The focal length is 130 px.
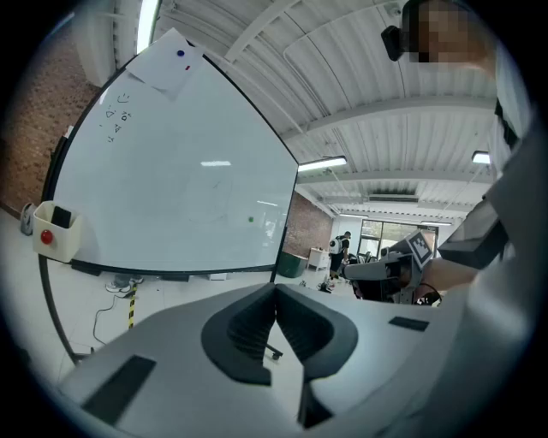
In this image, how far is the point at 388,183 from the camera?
276.5cm

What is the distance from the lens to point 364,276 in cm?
17.2

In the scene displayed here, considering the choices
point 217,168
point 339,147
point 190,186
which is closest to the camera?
point 190,186

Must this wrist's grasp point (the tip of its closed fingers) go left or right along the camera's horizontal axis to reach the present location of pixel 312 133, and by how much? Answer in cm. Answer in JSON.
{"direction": "right", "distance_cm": 63.3}

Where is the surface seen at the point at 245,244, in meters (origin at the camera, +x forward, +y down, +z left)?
(0.729, 0.150, 0.169)

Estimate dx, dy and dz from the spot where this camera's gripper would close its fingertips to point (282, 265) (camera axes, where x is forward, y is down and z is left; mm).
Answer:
(3413, 1289, -206)

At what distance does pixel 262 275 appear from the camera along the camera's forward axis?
304.1 cm

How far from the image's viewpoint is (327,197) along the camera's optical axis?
183.74 inches

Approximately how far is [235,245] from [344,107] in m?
2.296

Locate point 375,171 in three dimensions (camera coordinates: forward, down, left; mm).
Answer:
(2540, -1126, -2419)

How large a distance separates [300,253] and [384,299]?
4.379m

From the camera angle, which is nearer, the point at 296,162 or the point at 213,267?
the point at 213,267

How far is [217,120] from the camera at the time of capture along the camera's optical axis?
1.532 ft

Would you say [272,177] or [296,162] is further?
[296,162]

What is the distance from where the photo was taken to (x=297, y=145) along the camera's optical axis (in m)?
2.488

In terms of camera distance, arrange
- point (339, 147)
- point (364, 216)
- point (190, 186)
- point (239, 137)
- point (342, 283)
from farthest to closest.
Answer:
point (364, 216)
point (342, 283)
point (339, 147)
point (239, 137)
point (190, 186)

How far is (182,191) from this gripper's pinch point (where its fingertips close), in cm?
49.0

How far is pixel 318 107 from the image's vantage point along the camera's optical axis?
1.556 meters

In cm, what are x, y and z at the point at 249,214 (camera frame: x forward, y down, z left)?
(72.8, -2.3, 14.2)

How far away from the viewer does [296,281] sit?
125.42 inches

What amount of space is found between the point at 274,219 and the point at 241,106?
0.735 m

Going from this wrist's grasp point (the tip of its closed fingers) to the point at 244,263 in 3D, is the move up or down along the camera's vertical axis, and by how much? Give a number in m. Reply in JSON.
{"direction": "down", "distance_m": 0.221}

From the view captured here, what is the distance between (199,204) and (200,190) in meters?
0.059

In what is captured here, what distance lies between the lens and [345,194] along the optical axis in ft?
13.691

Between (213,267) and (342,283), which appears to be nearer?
(213,267)

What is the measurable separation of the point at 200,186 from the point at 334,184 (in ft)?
13.109

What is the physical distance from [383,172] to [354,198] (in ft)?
5.501
